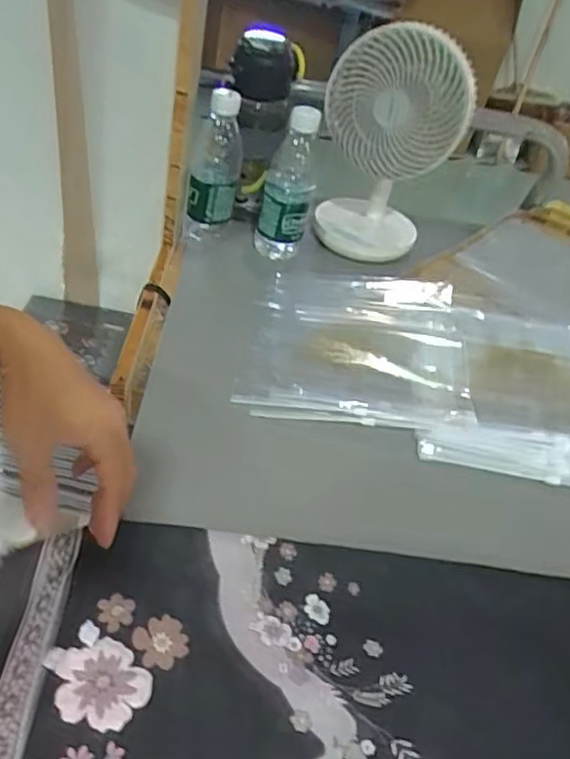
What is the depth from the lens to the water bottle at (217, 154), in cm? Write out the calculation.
Edge pixels: (221, 87), (198, 240)
True span across the view ~ 18.7 cm
Span in the image = sqrt((221 - 198)**2 + (240 - 87)**2) = 155 px
Focal length ~ 630 px
Depth = focal length * true span / span in the image = 630 * 18.7 / 155 = 76.0 cm
